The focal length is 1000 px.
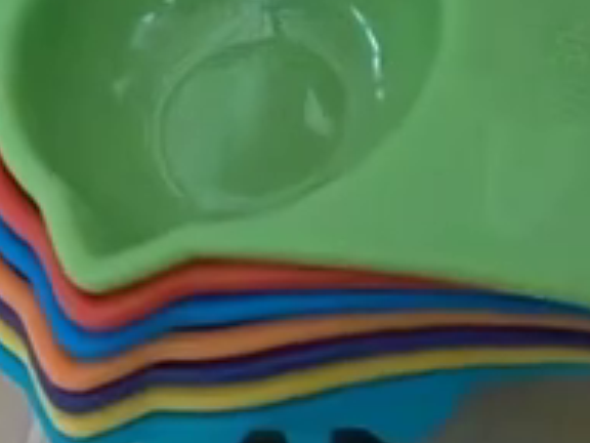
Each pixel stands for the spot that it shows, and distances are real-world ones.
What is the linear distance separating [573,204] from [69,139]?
0.054m

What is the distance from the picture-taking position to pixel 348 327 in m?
0.104

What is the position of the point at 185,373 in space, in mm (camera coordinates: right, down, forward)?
(-12, 17, 110)

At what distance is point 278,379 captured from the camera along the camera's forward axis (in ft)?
0.364

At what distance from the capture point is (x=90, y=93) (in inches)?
4.54

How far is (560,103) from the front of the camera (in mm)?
101

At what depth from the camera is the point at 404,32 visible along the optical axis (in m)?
0.109

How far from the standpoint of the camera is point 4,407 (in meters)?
0.170

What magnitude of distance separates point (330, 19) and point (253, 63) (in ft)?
0.033

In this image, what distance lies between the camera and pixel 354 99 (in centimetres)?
11.3

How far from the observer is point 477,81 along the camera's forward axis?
0.330 ft

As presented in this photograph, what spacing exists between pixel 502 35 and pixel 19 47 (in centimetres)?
5.3

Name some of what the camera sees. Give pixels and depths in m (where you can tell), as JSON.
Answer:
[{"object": "measuring cups", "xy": [232, 69], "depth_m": 0.118}, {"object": "light blue cup", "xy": [198, 438]}]

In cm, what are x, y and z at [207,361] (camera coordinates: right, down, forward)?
(-1.0, 1.5, 10.8)
